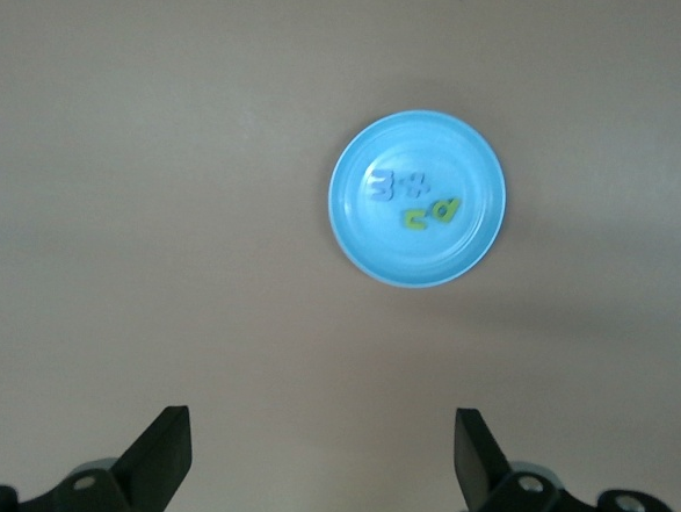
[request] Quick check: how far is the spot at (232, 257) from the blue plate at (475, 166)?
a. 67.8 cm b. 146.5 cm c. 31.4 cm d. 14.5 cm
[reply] c. 31.4 cm
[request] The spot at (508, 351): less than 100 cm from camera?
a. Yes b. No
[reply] a. Yes
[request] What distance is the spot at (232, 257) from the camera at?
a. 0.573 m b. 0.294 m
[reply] a. 0.573 m
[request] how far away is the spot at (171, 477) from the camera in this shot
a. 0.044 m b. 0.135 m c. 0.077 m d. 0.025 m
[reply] b. 0.135 m
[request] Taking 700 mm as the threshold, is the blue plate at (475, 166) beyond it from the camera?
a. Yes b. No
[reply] b. No
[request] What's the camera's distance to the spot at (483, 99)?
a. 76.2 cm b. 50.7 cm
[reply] b. 50.7 cm
